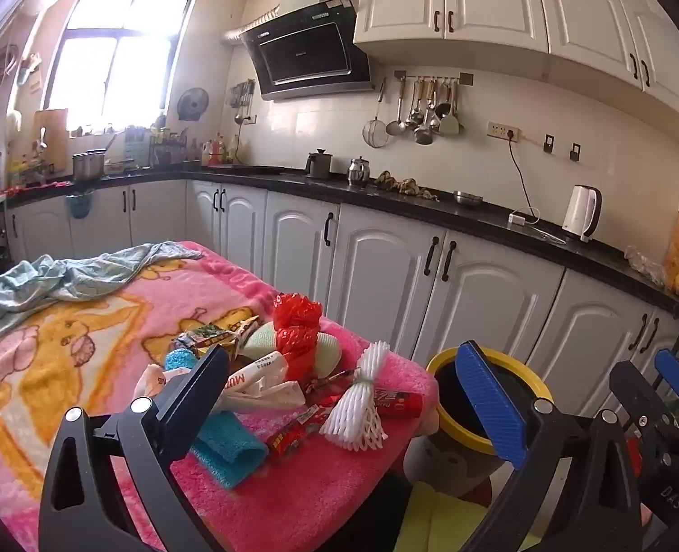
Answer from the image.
[INFO] 3D distance between the spot at (181, 113) and the spot at (127, 240): 1.19 m
[INFO] farther target (the spot at (261, 78), the spot at (244, 344)): The spot at (261, 78)
[INFO] closer to viewer the spot at (198, 322) vs the spot at (136, 230): The spot at (198, 322)
[INFO] distance between the spot at (198, 322) and the spot at (244, 344): 0.12 m
[INFO] the spot at (181, 113) minus the spot at (127, 240) depth: 0.39 m
[INFO] depth reading for the spot at (310, 323): 0.34 m
[INFO] Euclidean the spot at (261, 78)–the spot at (310, 323): 1.99 m
